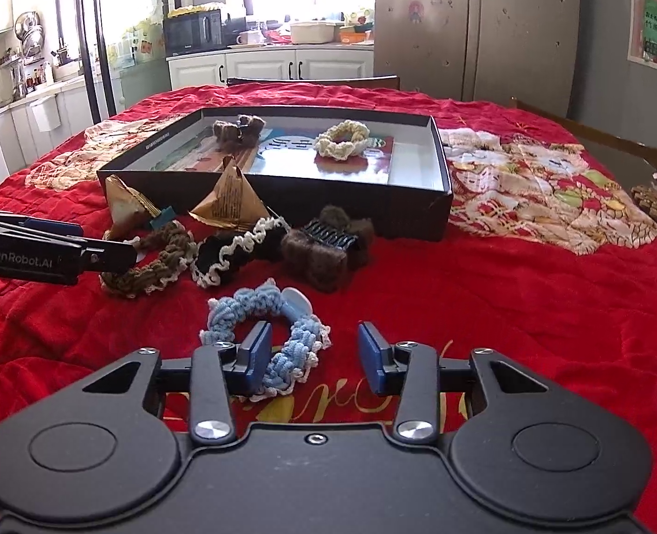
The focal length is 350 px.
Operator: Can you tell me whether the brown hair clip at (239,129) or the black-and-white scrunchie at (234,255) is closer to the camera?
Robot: It looks like the black-and-white scrunchie is nearer.
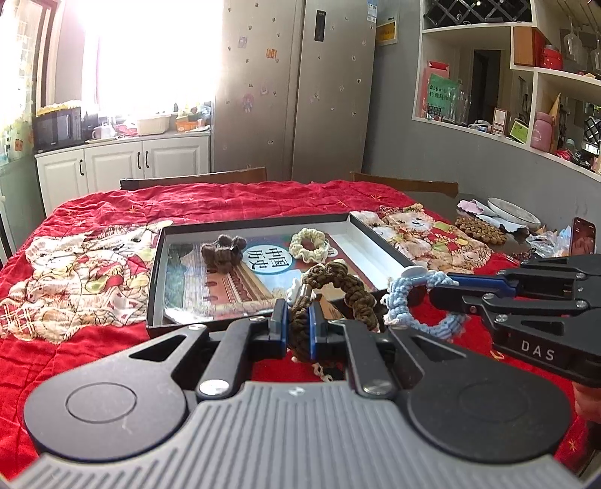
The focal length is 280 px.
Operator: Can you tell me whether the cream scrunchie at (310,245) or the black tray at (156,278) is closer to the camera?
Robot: It looks like the black tray is nearer.
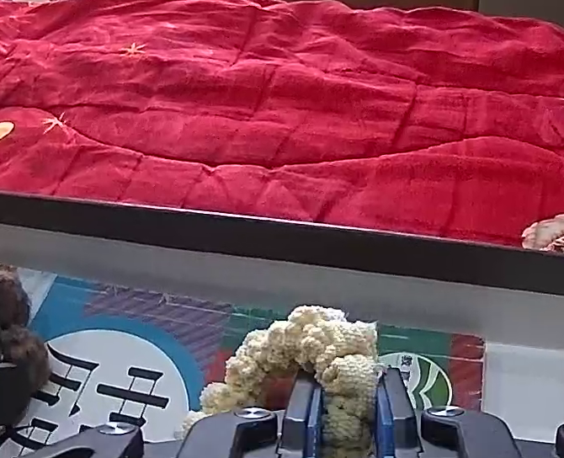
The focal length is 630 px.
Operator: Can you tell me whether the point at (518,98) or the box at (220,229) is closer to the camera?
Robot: It looks like the box at (220,229) is nearer.
